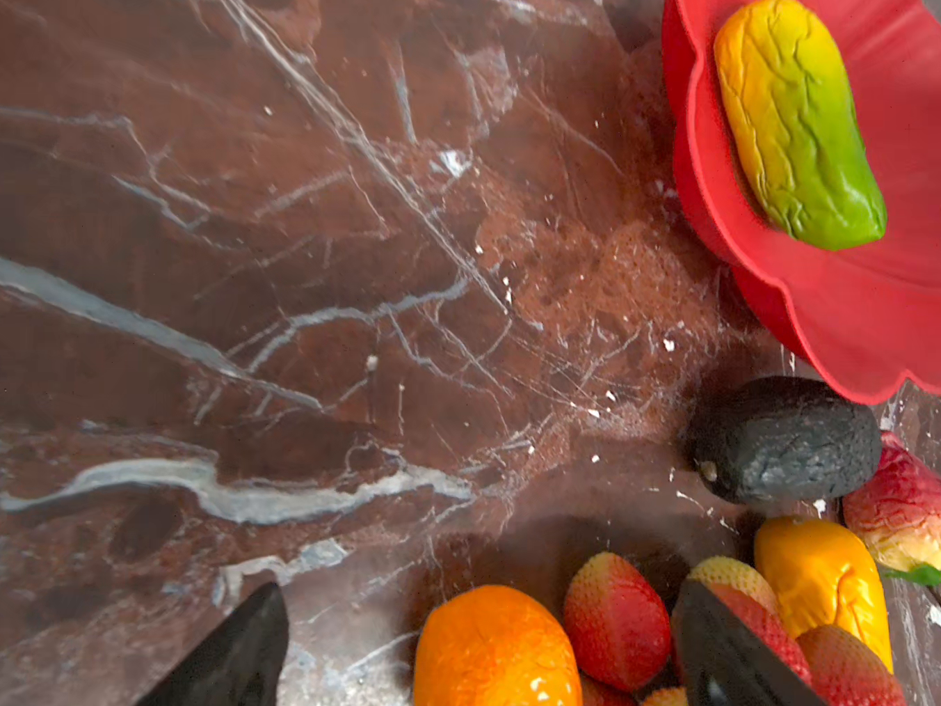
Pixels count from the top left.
### What lateral offset do the fingertips have to make up to be aligned with the dark pebbly avocado seen at (786,441)?
Right 12.1 cm

### Lateral offset, tool tip to the bowl seen at (874,310)?
Right 22.1 cm

### In end-effector terms, how much left/right and up/down until the tool tip points at the orange ball seen at (494,664)?
Right 0.5 cm, then down 4.5 cm

### How far forward along the tool axis does the orange ball seen at (494,664) sit relative to the gripper's fingertips?
1.7 cm

### how far do I still have to push forward to be even with the bowl seen at (874,310)
17.5 cm

### How much reach is still needed along the approach axis to get level with the dark pebbly avocado seen at (786,441)?
8.4 cm

